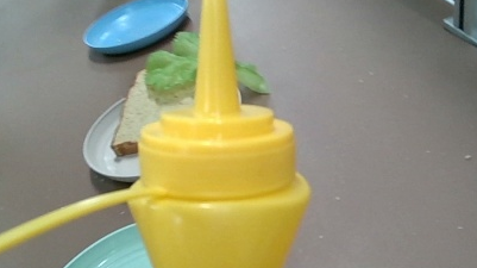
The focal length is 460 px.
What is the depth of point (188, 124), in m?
0.108
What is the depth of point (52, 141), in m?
0.636
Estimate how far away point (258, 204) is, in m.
0.109
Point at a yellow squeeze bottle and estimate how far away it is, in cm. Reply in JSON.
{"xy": [220, 195], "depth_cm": 10.7}
